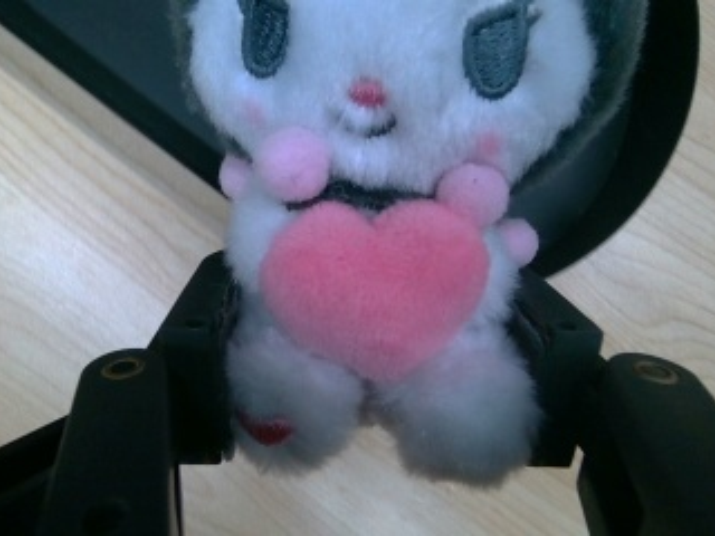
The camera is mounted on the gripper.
Input: If you measured straight from the point at (x=128, y=146) to the small white plush toy at (x=372, y=224) with a ruler, what would you get in cm? Answer in JSON.
Output: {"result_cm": 14.5}
Input: Which is farther away in this picture, the small white plush toy at (x=372, y=224) or the point at (x=586, y=282)? Answer in JSON.
Output: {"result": "point at (x=586, y=282)"}
Input: In this image, is the point at (x=45, y=59) over 40 cm away from the camera? Answer in JSON.
Output: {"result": false}
Input: Is the point at (x=273, y=387) nearer the camera than the point at (x=68, y=340) is? Answer in JSON.
Output: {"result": true}
Input: Depth reading at the point at (x=620, y=179) in cm? Answer in JSON.
Output: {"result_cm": 17.5}
